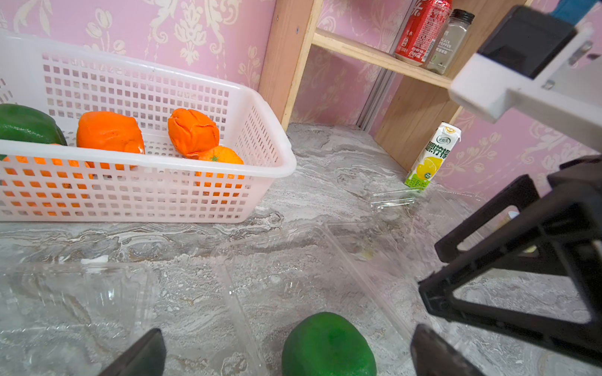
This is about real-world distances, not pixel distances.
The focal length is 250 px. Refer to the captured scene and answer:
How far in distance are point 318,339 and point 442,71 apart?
0.586 metres

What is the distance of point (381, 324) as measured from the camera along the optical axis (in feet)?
0.929

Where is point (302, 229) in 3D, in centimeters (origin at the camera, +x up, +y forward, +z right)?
(-5.7, 36.4, 0.1)

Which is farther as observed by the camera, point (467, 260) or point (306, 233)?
point (306, 233)

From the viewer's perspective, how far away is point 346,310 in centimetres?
28.2

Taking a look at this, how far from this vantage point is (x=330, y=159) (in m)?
0.585

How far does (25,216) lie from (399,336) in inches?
15.58

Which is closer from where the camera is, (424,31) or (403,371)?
(403,371)

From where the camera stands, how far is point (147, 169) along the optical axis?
0.214 meters

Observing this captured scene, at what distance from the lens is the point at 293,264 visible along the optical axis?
0.309 m

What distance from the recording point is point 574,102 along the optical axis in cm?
11.9

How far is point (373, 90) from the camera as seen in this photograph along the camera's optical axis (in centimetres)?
85.0

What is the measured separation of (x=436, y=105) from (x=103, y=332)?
2.296ft

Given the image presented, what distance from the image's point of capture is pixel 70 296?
0.658 ft

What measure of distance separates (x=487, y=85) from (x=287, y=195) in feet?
1.023

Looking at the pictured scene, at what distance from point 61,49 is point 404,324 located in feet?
1.799

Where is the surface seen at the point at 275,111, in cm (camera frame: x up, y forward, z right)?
(13.6, 48.0, -4.9)

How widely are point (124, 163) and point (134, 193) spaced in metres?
0.046

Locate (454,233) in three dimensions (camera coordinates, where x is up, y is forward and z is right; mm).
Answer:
(-34, 202, 119)

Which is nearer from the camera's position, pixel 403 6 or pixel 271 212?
pixel 271 212

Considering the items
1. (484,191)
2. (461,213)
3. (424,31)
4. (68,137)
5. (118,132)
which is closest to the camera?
(118,132)

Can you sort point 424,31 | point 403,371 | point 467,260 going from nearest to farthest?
point 467,260 < point 403,371 < point 424,31

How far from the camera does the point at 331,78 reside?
73.0 cm
